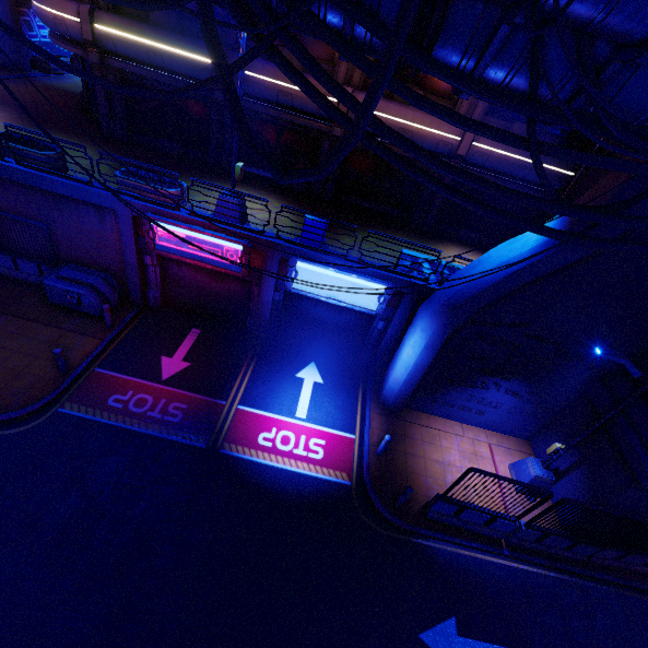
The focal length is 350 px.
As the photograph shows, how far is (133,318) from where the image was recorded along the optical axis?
1445 centimetres

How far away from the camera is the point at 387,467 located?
11.8 meters

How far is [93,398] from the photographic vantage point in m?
11.4

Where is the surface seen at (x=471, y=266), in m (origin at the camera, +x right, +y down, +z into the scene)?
(4.52, -1.76, 10.69)

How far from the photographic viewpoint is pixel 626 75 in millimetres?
4813

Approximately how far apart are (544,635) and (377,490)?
5559 mm

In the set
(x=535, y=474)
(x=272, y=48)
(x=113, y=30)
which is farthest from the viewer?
(x=113, y=30)

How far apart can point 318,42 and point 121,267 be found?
11739 mm

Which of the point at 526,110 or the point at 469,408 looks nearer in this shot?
the point at 526,110

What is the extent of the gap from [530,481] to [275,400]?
9.33 metres

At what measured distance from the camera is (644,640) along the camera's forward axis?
972cm

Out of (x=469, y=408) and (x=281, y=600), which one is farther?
(x=469, y=408)

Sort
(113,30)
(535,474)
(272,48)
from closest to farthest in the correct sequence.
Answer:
(272,48)
(535,474)
(113,30)

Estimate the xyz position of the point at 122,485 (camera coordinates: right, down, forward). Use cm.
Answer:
(-556, 449, 967)

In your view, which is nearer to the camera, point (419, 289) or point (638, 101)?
point (638, 101)

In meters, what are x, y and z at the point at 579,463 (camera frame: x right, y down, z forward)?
(8.57, 4.69, 11.56)

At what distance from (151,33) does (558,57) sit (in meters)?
14.9

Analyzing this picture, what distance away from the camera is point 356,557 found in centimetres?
964

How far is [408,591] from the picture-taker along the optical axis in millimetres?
9302

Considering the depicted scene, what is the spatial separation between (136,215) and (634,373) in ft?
52.3

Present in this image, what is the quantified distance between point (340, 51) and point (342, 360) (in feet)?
38.8

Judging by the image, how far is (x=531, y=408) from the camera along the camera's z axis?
13035 millimetres

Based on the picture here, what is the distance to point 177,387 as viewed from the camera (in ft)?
40.9
